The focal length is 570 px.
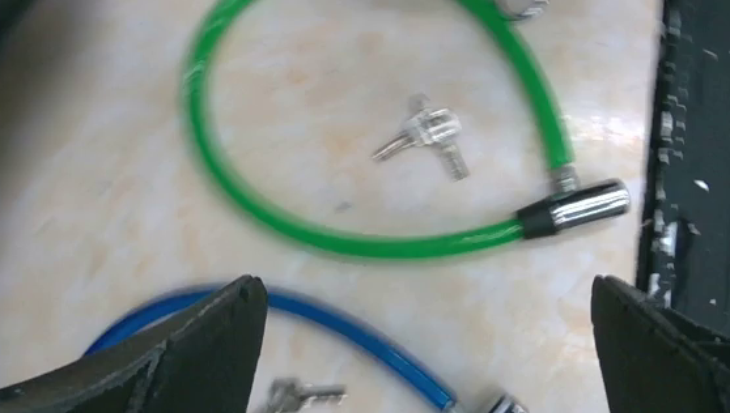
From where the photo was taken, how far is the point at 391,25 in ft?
1.122

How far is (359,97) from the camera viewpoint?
337 mm

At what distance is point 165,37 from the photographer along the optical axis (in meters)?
0.364

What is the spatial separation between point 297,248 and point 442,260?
82mm

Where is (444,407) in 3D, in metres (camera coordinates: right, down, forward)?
(0.041, 0.103, 0.285)

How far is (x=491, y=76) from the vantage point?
32.6 cm

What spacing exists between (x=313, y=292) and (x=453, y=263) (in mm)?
80

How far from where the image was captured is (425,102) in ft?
1.082

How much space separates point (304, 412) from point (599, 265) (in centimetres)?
18.0

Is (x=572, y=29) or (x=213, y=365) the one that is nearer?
(x=213, y=365)

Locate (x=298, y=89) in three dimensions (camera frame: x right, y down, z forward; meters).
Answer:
(-0.038, -0.069, 0.344)

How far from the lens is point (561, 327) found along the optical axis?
29.4 cm

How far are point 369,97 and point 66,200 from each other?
0.189 meters

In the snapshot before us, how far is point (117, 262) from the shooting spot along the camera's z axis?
1.121 feet

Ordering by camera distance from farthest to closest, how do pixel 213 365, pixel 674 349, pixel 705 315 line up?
1. pixel 705 315
2. pixel 213 365
3. pixel 674 349

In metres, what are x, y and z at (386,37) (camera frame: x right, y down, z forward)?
(0.014, -0.101, 0.341)

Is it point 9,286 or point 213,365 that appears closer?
point 213,365

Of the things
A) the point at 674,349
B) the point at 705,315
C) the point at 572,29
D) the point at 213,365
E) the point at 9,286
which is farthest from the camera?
the point at 9,286

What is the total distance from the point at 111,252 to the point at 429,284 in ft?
0.606

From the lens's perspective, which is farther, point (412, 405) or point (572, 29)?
point (572, 29)

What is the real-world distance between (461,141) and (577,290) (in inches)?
4.17

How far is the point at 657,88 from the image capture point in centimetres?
30.9

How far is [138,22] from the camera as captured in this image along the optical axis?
369mm
